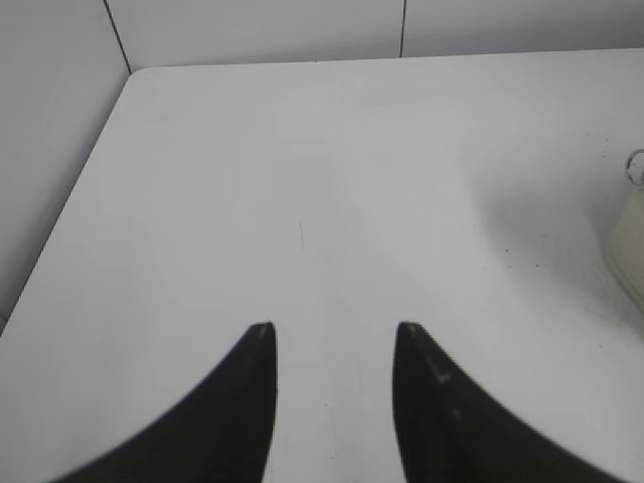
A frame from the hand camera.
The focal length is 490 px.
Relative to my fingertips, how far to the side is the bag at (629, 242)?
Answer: Close to 0.237m right.
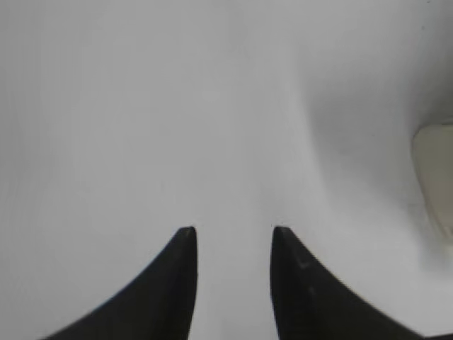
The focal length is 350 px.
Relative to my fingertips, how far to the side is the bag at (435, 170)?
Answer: Close to 0.200m right.
